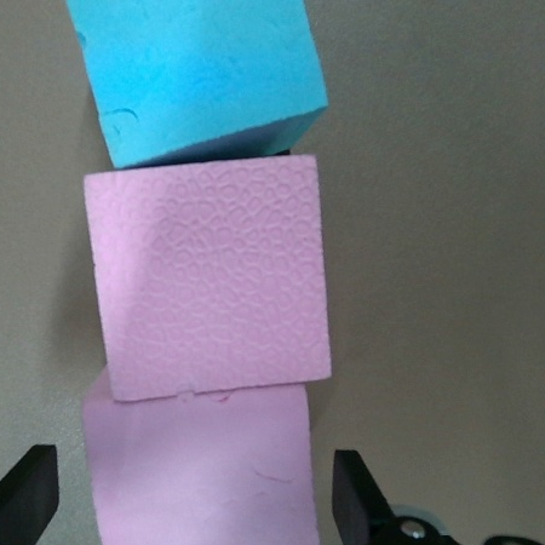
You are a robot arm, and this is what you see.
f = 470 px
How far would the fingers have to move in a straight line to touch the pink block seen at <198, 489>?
33 mm
